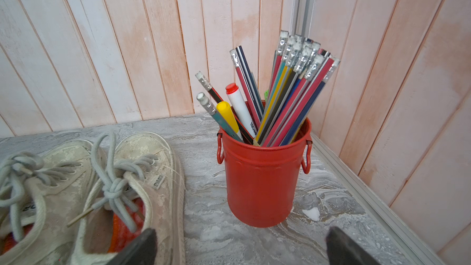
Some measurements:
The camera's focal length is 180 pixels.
the beige shoe @ column 151, row 179 left/right from fingers = 104 mm to the left
tool tip to the beige shoe @ column 151, row 179 along axis = 96 mm
